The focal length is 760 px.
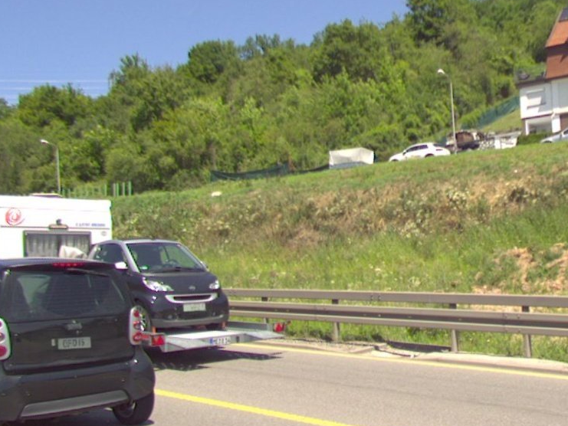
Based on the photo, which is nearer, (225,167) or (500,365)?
(500,365)

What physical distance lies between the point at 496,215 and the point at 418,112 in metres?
42.7

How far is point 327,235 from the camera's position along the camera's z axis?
37.8 m

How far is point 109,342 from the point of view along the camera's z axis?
558cm

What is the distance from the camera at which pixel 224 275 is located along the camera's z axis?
37.6 ft

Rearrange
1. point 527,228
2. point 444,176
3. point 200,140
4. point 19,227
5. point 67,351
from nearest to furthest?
point 67,351 < point 19,227 < point 527,228 < point 444,176 < point 200,140

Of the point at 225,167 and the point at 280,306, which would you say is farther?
the point at 225,167

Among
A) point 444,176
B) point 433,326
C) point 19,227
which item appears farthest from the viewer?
point 444,176

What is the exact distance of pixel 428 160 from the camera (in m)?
43.8

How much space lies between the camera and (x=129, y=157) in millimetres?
76276

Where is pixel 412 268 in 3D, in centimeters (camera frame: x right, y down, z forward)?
(466, 196, 2739)

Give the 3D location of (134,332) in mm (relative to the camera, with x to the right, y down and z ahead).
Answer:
(-1063, 843, 5724)

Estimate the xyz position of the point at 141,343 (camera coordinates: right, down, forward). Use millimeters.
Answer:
(-1001, 911, 5640)

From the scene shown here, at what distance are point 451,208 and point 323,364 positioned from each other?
24595 millimetres

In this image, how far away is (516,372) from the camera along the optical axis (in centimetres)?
962

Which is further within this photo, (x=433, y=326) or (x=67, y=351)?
(x=433, y=326)

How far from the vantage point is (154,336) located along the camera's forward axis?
5.81m

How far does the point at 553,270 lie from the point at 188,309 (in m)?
15.7

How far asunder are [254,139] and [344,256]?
140ft

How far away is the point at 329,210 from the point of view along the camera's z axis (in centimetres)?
3957

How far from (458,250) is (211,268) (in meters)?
21.3

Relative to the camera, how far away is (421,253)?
32394 millimetres

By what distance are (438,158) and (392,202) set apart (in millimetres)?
7268
